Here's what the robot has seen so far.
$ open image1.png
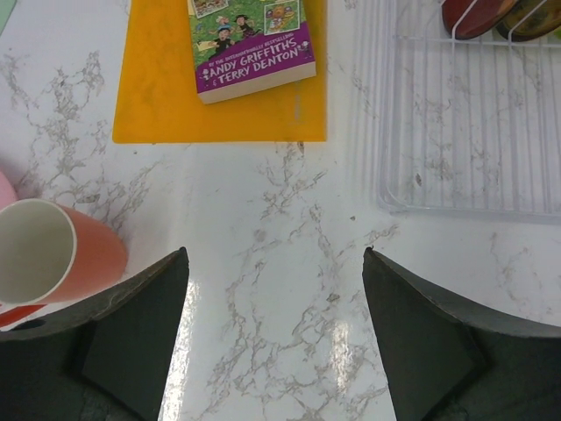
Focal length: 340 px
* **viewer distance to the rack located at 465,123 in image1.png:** 36.8 cm.
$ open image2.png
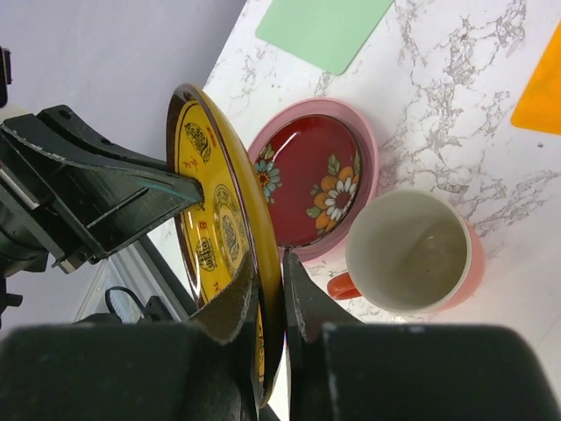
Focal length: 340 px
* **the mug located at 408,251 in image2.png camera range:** 30.7 cm.
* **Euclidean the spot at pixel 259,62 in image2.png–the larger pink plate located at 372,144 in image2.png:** 28.0 cm.
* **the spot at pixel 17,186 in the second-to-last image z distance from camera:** 38.4 cm.
